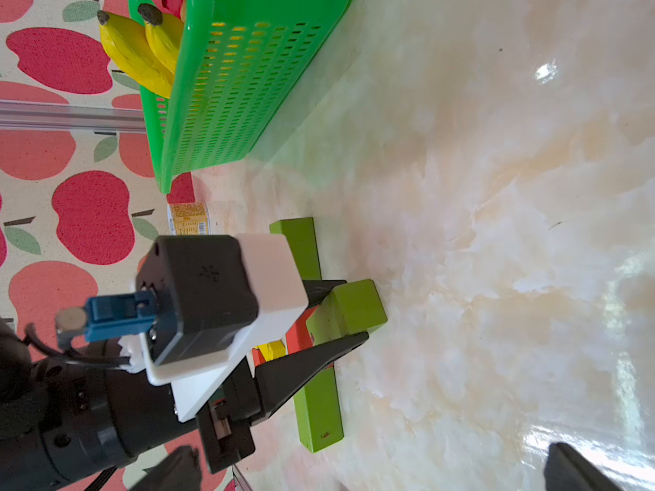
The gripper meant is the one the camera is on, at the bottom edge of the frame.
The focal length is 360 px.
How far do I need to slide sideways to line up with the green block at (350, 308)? Probably 12 millimetres left.
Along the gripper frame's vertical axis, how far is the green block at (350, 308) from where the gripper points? The gripper should go 40 millimetres down.
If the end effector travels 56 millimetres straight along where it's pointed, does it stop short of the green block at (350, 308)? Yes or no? Yes.
